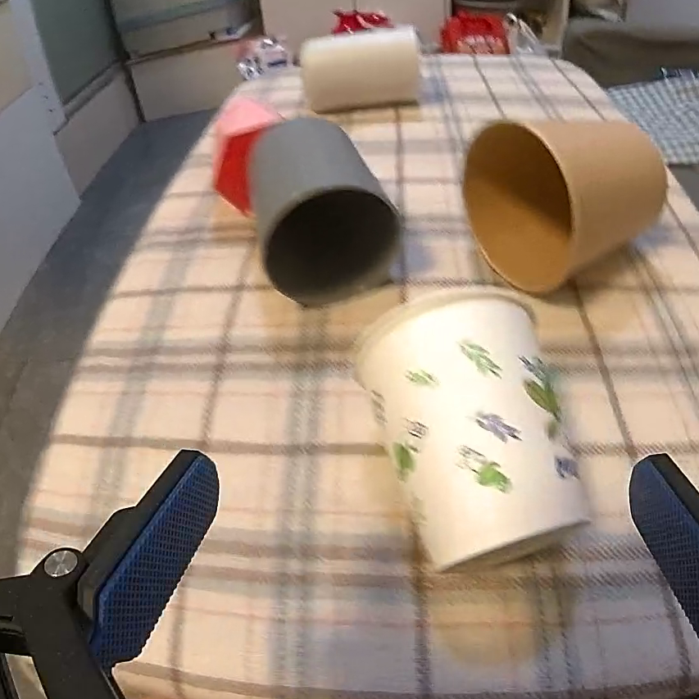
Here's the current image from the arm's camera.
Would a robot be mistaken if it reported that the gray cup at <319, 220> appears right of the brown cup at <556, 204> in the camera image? Yes.
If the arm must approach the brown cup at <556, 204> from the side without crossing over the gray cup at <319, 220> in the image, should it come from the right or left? Right.
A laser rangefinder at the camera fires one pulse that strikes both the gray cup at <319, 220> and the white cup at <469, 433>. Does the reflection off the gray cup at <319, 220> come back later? Yes.
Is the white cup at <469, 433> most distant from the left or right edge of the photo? Left.
